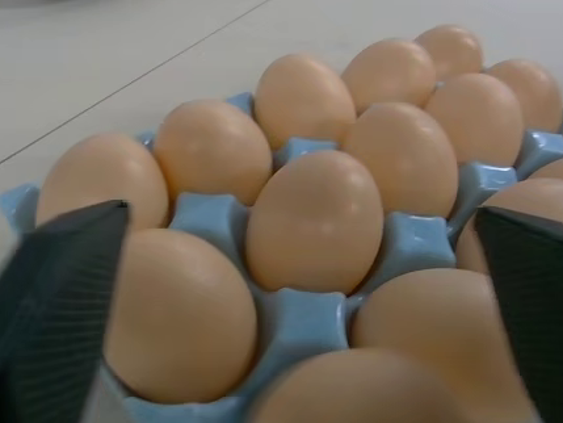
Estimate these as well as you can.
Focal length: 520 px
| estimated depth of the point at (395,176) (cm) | 16.7 |
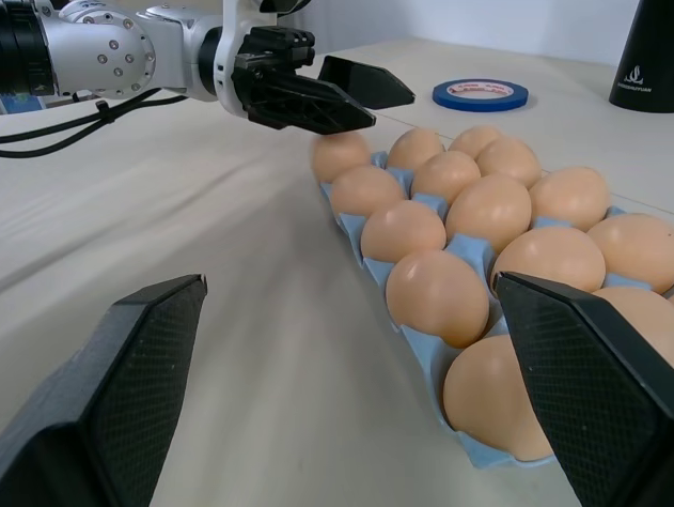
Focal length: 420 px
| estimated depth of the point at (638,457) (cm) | 5.9 |
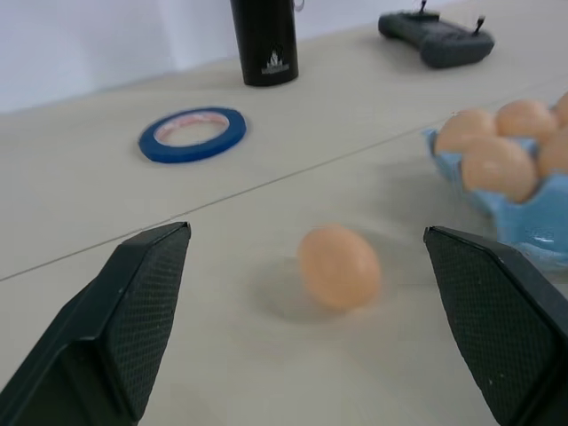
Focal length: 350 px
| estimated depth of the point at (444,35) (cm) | 45.5 |
